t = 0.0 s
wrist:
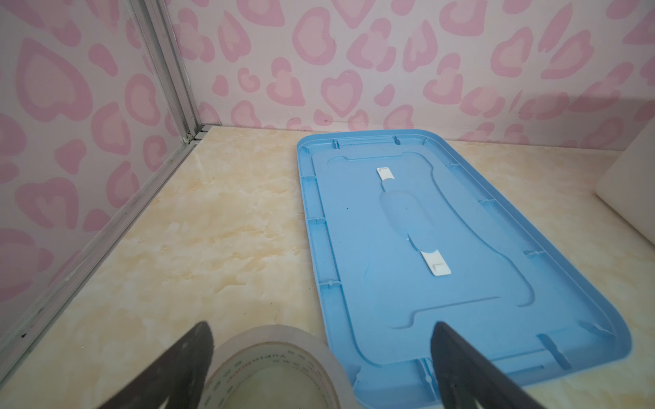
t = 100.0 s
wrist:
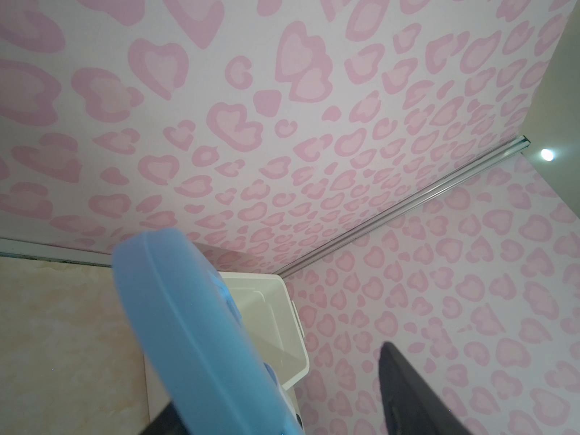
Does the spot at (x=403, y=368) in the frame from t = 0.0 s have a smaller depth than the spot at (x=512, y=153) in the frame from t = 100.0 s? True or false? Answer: True.
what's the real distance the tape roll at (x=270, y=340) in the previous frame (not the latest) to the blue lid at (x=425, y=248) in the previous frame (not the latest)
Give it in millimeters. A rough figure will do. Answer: Approx. 178 millimetres.
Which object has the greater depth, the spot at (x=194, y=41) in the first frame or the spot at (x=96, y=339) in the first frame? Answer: The spot at (x=194, y=41) in the first frame.
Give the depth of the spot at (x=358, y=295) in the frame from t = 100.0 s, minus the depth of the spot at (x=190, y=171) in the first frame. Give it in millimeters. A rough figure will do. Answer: 499 millimetres.
